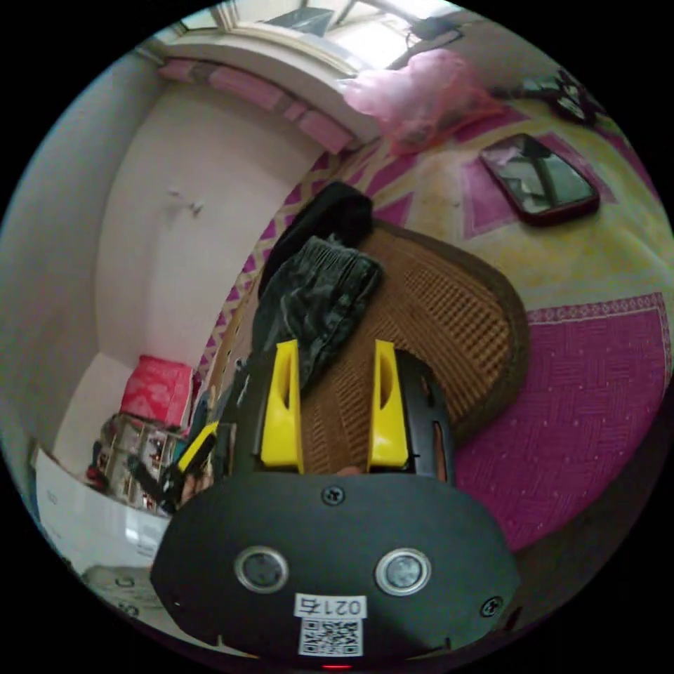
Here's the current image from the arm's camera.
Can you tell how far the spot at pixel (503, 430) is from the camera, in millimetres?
Around 123 millimetres.
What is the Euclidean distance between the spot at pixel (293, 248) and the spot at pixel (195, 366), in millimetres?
They're about 3291 millimetres apart.
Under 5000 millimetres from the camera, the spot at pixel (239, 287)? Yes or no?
yes
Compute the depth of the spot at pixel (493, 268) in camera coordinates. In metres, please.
I'd estimate 0.169 metres.
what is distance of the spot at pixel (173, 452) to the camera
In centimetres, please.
Around 219.5 centimetres.
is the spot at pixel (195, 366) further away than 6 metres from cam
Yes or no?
no
